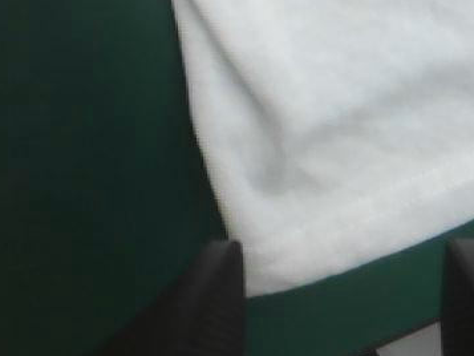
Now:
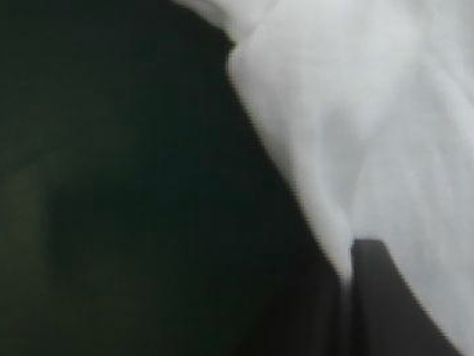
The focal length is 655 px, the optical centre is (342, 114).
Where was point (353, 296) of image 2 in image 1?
on the gripper
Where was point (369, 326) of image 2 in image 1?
on the gripper
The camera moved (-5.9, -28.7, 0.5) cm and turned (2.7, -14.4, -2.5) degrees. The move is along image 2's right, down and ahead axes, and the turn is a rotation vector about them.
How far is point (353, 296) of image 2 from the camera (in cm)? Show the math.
Match in image 1: it moves with the camera, so can't triangulate
Depth: about 10.0 cm
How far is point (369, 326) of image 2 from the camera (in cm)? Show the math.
Match in image 1: it moves with the camera, so can't triangulate
Depth: about 8.7 cm
